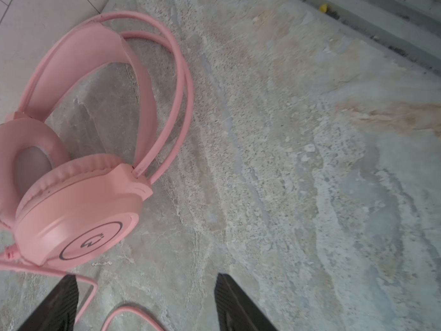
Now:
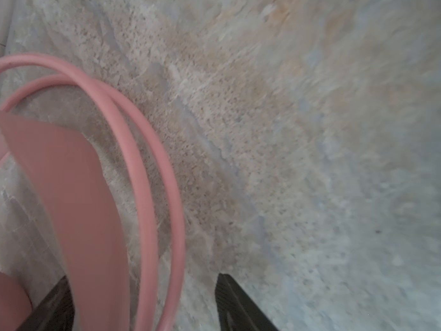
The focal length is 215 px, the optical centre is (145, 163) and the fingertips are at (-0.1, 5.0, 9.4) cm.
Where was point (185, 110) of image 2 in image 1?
[206, 60]
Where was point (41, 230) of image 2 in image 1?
[97, 125]
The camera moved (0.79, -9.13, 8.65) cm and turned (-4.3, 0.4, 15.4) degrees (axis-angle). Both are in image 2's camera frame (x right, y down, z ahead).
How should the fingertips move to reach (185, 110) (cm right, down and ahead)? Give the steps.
In image 1: (206, 60)
Lens distortion: small, but non-square pixels can throw off triangulation
Estimated depth ≈ 10.5 cm
Right of the camera ≈ 2.0 cm
Down from the camera ≈ -2.4 cm
Offset = (right, down, depth) - fingertips = (2.0, -2.4, 10.5) - (-0.1, 5.0, 9.4) = (2.1, -7.4, 1.1) cm
Would the fingertips close on that exact spot? no
